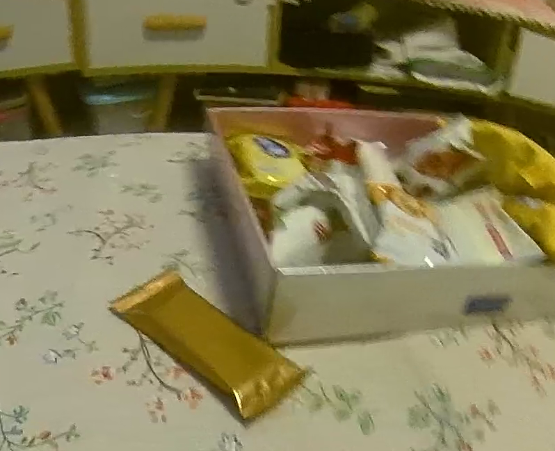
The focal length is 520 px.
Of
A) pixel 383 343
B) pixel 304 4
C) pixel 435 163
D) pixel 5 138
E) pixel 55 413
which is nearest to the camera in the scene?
pixel 55 413

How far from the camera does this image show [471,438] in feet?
0.714

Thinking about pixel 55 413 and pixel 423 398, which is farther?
pixel 423 398

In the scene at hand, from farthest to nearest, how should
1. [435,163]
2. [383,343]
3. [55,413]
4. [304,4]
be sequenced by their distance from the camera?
[304,4] → [435,163] → [383,343] → [55,413]

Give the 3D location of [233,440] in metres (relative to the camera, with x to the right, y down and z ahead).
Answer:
(-0.018, 0.091, 0.208)

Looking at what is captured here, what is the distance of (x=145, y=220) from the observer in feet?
1.106

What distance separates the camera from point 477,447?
0.701 feet

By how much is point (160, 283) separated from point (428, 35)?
1.048 m

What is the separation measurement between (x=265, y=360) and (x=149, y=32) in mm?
902

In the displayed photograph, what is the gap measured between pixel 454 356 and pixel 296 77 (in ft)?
3.116

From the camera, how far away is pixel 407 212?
286mm

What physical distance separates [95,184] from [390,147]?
0.240 metres

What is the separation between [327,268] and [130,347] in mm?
104

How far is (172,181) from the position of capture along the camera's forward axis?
15.07 inches

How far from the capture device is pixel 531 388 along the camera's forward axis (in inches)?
9.80

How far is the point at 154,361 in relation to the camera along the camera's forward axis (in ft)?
0.785

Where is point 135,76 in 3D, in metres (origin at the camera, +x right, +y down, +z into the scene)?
(-0.291, -0.334, 1.071)

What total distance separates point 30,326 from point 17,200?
0.137 metres

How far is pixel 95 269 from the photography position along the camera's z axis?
29.1 cm

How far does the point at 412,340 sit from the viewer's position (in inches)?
10.49

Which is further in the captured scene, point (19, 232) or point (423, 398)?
point (19, 232)

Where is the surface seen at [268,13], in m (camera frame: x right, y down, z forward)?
(-0.003, -0.432, 0.994)

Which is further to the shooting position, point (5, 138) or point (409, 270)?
point (5, 138)
